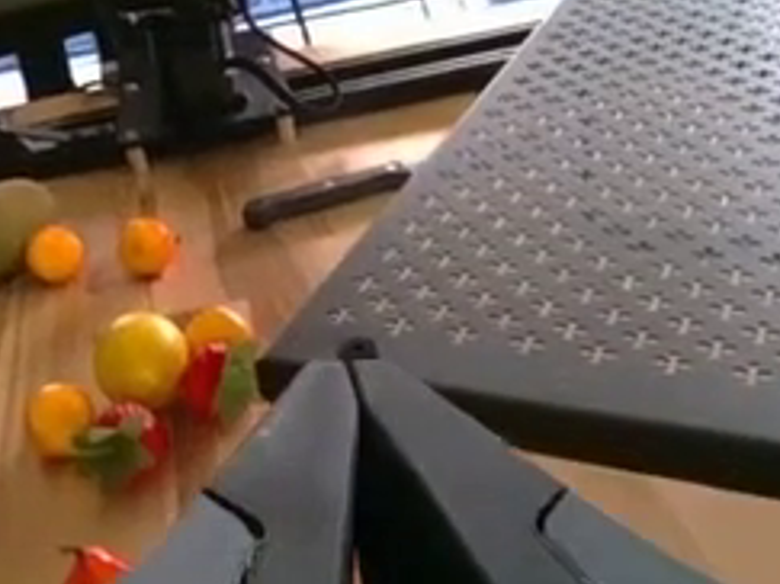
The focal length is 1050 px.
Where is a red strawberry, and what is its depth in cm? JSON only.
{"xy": [126, 444], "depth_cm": 42.0}
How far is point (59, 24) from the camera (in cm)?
101.2
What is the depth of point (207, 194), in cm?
67.4
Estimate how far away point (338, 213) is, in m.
0.620
